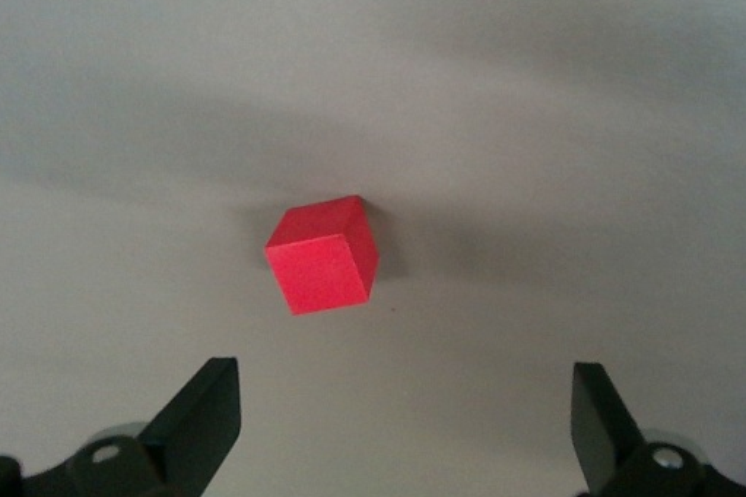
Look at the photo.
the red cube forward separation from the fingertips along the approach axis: 58 millimetres.
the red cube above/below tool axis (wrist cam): 29 millimetres up.
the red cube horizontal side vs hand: Left.
